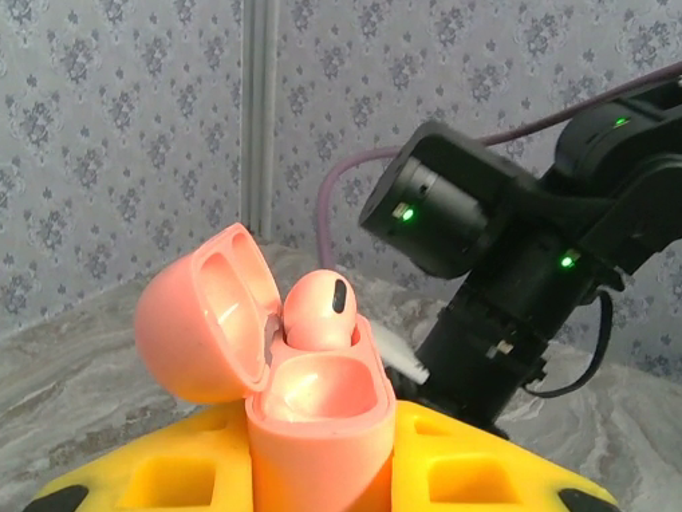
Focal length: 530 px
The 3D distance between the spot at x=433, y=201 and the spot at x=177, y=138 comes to fifty-nine centimetres.
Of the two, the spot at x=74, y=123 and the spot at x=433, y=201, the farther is the spot at x=74, y=123.
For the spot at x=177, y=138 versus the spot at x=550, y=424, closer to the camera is the spot at x=550, y=424.
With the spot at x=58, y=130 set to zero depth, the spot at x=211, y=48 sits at seventeen centimetres.
